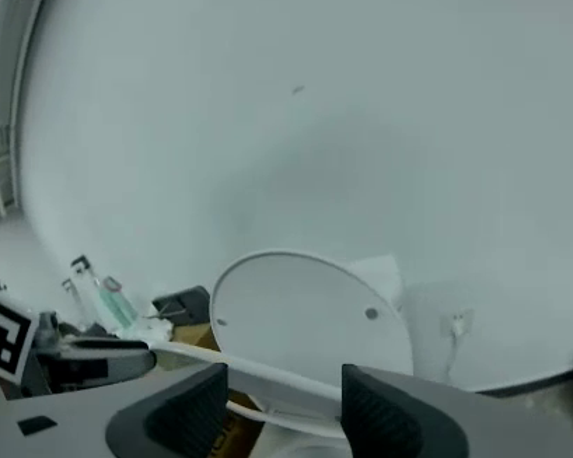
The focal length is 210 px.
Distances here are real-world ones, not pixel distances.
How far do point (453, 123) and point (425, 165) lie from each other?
9.5 cm

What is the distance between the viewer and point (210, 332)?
510 mm

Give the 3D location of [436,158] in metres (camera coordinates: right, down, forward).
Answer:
(0.279, -0.139, 0.351)

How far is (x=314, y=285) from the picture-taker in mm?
272

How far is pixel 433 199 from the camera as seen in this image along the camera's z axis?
0.376m

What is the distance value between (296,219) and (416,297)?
352 millimetres

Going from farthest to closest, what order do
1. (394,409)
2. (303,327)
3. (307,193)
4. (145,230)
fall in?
(145,230), (307,193), (303,327), (394,409)

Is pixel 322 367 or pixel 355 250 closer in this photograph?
pixel 322 367

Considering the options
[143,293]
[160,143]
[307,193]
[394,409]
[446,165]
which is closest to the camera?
[394,409]

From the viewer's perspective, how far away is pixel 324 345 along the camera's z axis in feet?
0.951

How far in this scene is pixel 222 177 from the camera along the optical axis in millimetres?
537

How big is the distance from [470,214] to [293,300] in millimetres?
389

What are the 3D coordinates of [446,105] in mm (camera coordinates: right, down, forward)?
(285, -231, 312)

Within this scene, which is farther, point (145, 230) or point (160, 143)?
point (145, 230)

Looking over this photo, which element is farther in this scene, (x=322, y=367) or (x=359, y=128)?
(x=359, y=128)

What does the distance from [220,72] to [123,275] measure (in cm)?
115.4

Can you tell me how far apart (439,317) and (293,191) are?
48.4 cm

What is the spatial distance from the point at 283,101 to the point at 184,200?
0.407 m

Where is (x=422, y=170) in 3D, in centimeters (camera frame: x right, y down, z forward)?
(25.8, -11.8, 36.7)

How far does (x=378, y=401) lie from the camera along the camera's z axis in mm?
63

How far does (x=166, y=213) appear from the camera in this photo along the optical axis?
0.671 metres

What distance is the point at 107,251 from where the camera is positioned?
1010 millimetres

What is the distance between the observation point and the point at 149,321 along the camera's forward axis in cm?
58.6
